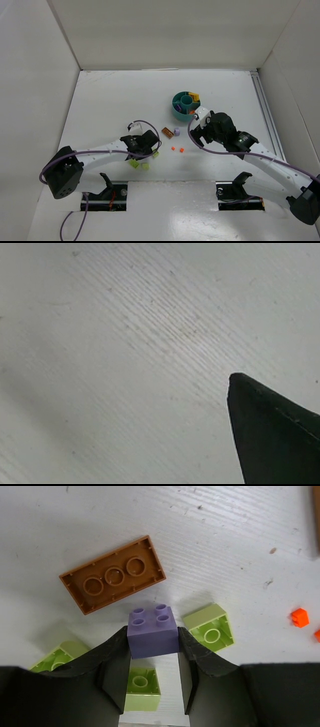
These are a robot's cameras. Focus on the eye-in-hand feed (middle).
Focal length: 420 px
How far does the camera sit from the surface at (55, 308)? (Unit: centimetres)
27.0 centimetres

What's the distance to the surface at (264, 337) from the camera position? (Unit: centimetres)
30.8 centimetres

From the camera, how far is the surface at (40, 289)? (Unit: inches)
10.5 inches

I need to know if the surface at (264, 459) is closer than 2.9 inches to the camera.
no

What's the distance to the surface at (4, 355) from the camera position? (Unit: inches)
10.4 inches

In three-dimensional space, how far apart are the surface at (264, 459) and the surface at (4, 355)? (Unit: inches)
7.8 inches

